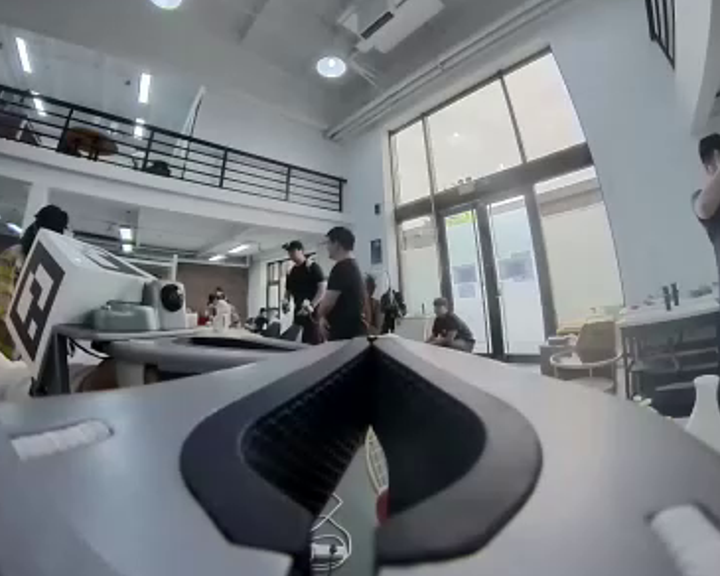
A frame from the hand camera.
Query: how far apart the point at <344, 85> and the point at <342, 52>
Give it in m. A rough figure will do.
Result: About 0.68 m.
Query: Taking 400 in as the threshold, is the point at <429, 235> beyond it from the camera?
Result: Nope.
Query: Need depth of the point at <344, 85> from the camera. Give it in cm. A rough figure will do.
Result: About 386 cm.
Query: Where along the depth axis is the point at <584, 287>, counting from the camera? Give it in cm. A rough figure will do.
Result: About 245 cm.
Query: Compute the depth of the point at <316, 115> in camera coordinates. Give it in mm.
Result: About 4012 mm.
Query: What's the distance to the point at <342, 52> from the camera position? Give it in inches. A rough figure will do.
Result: About 125 in.
